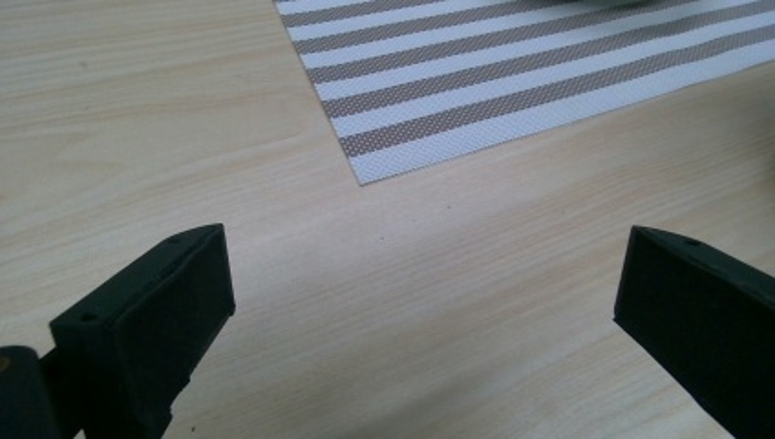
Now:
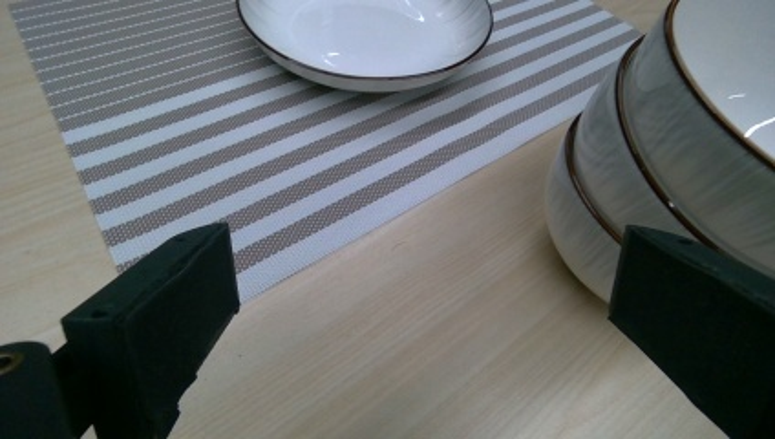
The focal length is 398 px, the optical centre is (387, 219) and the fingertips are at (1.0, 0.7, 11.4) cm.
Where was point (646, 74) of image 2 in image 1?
out of view
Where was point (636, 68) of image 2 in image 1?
out of view
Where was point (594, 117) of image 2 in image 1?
out of view
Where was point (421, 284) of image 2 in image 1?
[640, 179]
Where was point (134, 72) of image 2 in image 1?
out of view
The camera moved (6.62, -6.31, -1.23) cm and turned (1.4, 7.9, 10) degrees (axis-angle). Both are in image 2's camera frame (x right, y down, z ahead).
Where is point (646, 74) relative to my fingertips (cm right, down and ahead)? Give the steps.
In image 1: out of view, so can't triangulate
Depth by eye ≈ 12.9 cm
Right of the camera = (x − centre x) × depth / focal length = (646 − 387) × 12.9 / 398 = 8.4 cm
Down from the camera = (y − centre y) × depth / focal length = (74 − 219) × 12.9 / 398 = -4.7 cm
Offset = (right, down, depth) − fingertips = (8.4, -4.7, 12.9) − (1.0, 0.7, 11.4) = (7.4, -5.4, 1.5) cm
Between the fingers? no
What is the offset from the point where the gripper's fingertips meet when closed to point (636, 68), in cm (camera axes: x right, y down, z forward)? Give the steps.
In image 1: out of view, so can't triangulate
Depth by eye ≈ 13.6 cm
Right of the camera = (x − centre x) × depth / focal length = (636 − 387) × 13.6 / 398 = 8.5 cm
Down from the camera = (y − centre y) × depth / focal length = (68 − 219) × 13.6 / 398 = -5.2 cm
Offset = (right, down, depth) − fingertips = (8.5, -5.2, 13.6) − (1.0, 0.7, 11.4) = (7.5, -5.9, 2.2) cm
Between the fingers? no
